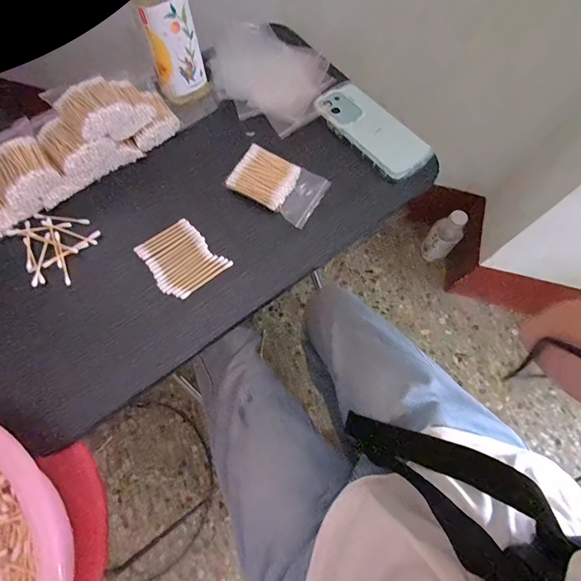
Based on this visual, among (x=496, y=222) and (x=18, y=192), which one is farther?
(x=496, y=222)

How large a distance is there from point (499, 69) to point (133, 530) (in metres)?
1.084

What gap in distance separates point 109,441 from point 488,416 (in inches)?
30.76

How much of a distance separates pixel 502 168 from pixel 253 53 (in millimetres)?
463

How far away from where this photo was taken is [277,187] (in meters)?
0.424

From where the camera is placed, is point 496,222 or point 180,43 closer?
point 180,43

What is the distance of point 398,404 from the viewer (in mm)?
445

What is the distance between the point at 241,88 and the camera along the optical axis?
1.604ft

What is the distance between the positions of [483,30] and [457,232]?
1.388 ft

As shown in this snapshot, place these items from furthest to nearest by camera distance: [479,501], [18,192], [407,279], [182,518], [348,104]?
1. [407,279]
2. [182,518]
3. [348,104]
4. [18,192]
5. [479,501]

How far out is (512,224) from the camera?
69.0 cm

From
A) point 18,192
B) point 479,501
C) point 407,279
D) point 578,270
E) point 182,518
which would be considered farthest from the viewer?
point 407,279

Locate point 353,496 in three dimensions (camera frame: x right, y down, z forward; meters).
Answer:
(0.065, 0.213, 0.361)

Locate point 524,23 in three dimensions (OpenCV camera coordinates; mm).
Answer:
(296, -337, 441)

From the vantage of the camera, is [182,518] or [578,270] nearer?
[578,270]

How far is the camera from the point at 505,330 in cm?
87.6

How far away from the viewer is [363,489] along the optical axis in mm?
358

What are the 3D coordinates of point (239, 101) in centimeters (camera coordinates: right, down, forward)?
(-7.1, -26.5, 48.9)

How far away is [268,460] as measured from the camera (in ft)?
1.451

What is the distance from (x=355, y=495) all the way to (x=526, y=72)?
57.9cm

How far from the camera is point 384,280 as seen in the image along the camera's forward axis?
93.7 cm

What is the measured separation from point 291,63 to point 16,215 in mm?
413

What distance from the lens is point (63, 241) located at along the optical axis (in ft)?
1.378
